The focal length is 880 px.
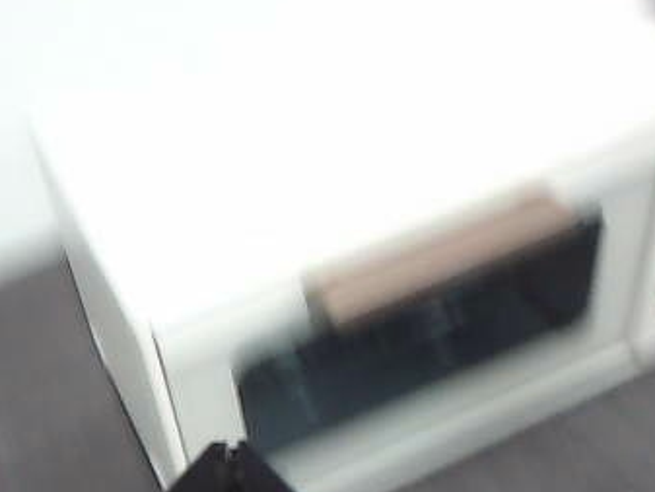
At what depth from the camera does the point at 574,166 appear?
0.46 metres

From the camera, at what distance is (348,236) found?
0.42 m

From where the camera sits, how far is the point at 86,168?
482mm

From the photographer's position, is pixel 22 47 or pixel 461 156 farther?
pixel 22 47

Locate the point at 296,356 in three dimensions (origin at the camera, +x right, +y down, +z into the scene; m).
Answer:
(-0.015, 0.055, 0.434)

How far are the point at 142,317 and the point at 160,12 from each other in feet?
1.26

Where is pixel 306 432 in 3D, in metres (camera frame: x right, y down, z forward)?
(-0.011, 0.100, 0.469)

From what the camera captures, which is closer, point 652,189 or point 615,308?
point 652,189

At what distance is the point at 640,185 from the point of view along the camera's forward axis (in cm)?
48.9

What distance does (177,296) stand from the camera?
0.39 metres

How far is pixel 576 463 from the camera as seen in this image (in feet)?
1.82

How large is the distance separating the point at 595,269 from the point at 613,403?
0.12m

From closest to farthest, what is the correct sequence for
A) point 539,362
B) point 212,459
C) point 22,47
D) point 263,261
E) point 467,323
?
point 212,459
point 263,261
point 467,323
point 539,362
point 22,47

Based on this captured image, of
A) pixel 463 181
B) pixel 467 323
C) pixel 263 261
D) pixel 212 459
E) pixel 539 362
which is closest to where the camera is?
pixel 212 459

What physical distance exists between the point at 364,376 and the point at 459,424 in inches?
3.77

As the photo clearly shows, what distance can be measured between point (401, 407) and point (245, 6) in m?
0.39

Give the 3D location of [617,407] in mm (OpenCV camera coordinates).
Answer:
(185, 105, 590)

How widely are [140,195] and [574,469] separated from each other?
31.1 cm

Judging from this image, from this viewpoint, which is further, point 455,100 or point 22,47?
point 22,47

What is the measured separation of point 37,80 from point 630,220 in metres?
0.43

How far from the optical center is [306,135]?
1.601ft

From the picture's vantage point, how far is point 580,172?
459 millimetres

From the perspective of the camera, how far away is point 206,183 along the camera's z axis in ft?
1.51
